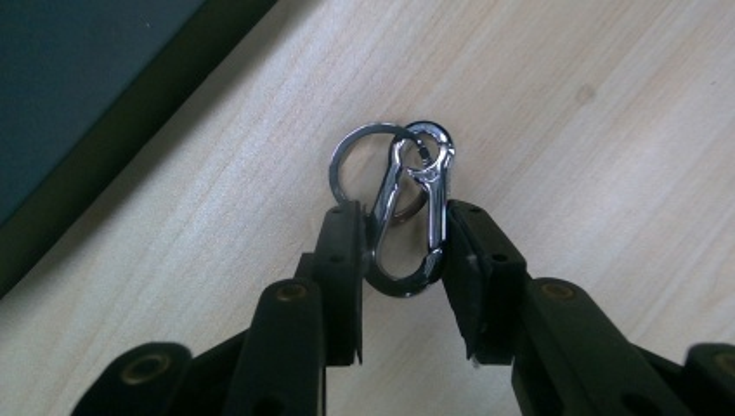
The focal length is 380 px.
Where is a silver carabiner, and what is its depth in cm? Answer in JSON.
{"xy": [430, 177], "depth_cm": 9.1}
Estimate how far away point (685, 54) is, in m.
0.117
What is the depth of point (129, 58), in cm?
10.3
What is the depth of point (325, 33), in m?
0.107
